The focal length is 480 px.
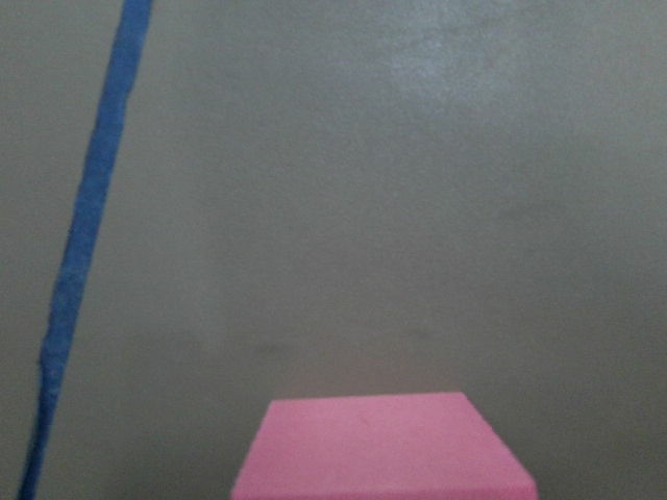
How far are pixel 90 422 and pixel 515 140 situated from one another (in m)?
0.169

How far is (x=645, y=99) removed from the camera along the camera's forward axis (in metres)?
0.156

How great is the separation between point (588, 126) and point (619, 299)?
0.057 meters

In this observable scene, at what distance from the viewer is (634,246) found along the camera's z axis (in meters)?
0.156

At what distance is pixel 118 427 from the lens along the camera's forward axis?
0.526 ft

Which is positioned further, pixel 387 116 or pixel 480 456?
pixel 387 116

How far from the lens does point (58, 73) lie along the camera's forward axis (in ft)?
0.524

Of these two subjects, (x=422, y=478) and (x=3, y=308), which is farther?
(x=3, y=308)

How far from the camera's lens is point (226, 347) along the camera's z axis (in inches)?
6.27

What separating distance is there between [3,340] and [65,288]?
1.09 inches

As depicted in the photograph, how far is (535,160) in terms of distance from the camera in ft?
0.514

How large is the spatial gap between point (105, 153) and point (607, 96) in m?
0.165

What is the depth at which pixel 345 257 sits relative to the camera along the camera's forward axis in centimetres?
15.8

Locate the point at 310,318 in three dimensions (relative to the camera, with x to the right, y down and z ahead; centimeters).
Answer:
(-0.8, 2.3, 15.9)

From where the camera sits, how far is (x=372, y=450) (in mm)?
115

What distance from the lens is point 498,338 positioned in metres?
0.157

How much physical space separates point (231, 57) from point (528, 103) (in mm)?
98

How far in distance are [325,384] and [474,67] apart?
115mm

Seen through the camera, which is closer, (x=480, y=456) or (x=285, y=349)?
(x=480, y=456)

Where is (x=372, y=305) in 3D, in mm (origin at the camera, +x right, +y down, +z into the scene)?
(12, 19, 158)

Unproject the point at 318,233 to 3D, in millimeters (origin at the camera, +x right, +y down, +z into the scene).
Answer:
(-5, -5, 158)
